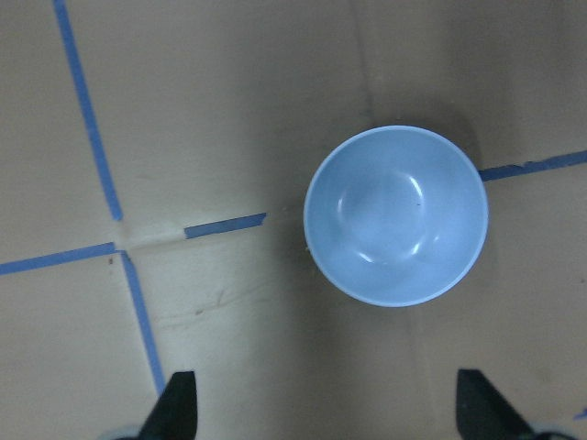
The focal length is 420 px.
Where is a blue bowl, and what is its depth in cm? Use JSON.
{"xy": [396, 215], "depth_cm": 36.3}
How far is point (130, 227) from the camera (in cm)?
37.3
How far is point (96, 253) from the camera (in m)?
0.377
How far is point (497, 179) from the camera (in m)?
0.365
